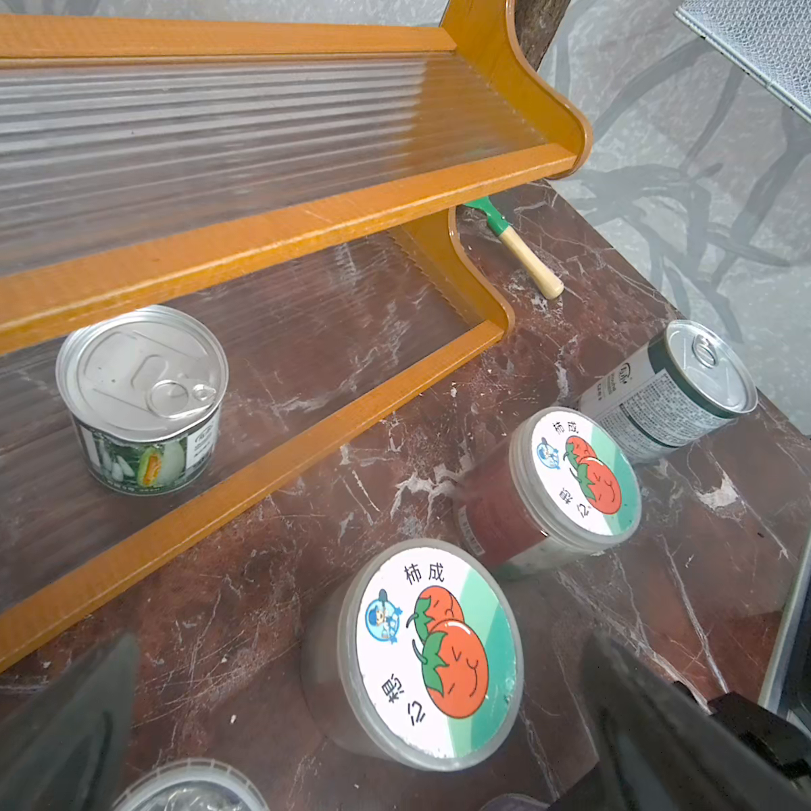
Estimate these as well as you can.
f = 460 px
- the taller labelled tin at <142, 370> depth: 220 millimetres
- offset from gripper axis to the taller labelled tin at <142, 370>: left 102 millimetres and up 2 millimetres
